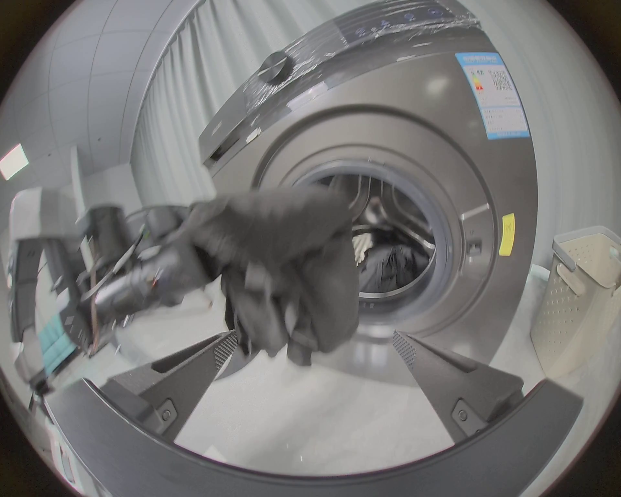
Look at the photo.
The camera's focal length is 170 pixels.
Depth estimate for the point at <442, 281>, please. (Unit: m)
That's 0.215 m.
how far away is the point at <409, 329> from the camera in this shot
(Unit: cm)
About 27.9 cm.
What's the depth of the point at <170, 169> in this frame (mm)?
Somewhere near 1401 mm.
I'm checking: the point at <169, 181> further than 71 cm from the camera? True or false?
true
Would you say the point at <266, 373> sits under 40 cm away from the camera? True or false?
false
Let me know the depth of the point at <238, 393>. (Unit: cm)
I'd estimate 50.8 cm.
